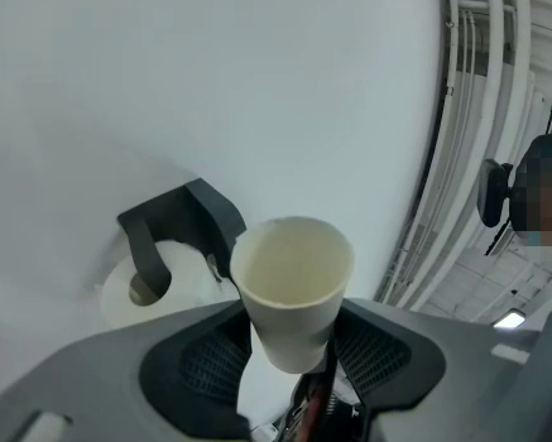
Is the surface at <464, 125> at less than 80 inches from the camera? Yes.
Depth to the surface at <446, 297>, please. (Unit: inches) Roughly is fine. 72 inches.
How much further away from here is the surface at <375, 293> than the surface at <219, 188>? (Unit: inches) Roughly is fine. 75 inches.
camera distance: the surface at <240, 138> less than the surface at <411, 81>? Yes.
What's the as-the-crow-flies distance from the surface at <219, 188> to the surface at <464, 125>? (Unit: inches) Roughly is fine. 64 inches.
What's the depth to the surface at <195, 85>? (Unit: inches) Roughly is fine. 7 inches.
